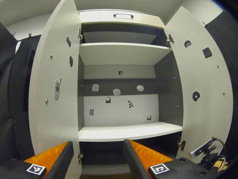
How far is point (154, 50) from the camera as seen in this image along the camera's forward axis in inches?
22.03

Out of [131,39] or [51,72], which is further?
[131,39]

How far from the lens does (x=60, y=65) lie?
246 mm

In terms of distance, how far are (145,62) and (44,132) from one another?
2.310 ft

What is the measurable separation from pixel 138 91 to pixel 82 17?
654 mm

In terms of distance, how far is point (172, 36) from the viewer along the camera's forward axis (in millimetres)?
494

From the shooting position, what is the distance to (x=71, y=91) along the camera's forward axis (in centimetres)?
33.0

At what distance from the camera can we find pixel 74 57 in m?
0.379

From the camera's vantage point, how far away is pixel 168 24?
497 mm

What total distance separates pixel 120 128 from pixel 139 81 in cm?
34.7

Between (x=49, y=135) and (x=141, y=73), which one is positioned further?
(x=141, y=73)

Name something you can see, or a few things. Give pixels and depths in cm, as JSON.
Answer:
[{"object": "open cabinet", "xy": [119, 81], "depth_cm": 67.8}]

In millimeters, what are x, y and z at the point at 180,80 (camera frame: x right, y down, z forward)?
(320, -55, 494)

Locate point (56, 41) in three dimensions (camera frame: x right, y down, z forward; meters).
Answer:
(-0.143, -0.134, 0.203)

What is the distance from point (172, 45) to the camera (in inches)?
20.14

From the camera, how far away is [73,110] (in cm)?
33.7

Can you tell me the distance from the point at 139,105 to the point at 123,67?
0.293m

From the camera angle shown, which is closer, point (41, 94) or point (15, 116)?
point (41, 94)
